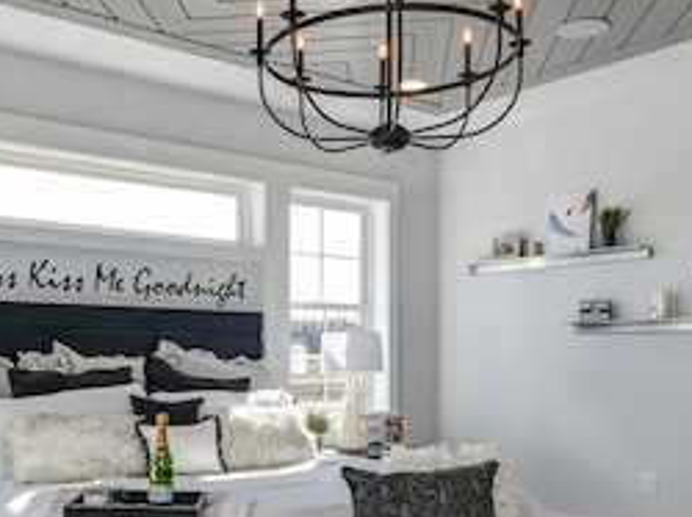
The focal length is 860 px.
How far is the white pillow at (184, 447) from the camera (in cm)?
380.7
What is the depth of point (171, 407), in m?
3.973
